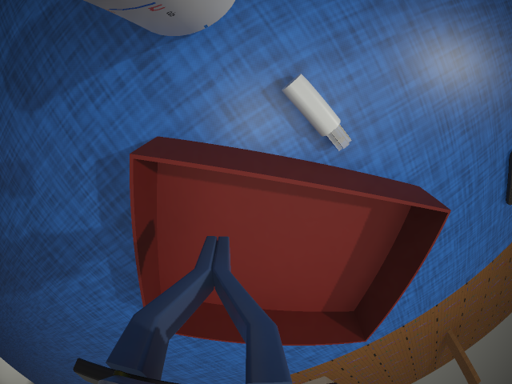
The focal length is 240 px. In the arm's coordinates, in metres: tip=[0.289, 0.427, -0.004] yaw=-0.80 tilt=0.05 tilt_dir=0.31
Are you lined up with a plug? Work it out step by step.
Plug: at (316, 111)
Where the gripper would land: (226, 200)
Error right in the image ≈ 0.056 m
Error up in the image ≈ 0.064 m
Image right, in the arm's axes = (cos(yaw), sin(yaw)) = (cos(-0.80), sin(-0.80)) = (0.697, -0.717)
Image up, in the arm's axes = (-sin(yaw), cos(yaw)) = (0.717, 0.697)
Move = error right * image right + error up * image up = 0.056 * (0.697, -0.717) + 0.064 * (0.717, 0.697) = (0.085, 0.004) m
New position = tip + move = (0.289, 0.427) + (0.085, 0.004) = (0.374, 0.431) m
Distance to move = sqrt(0.085^2 + 0.004^2) = 0.085 m
Lined up (within 0.02 m)? 0.085 >= 0.02, so no
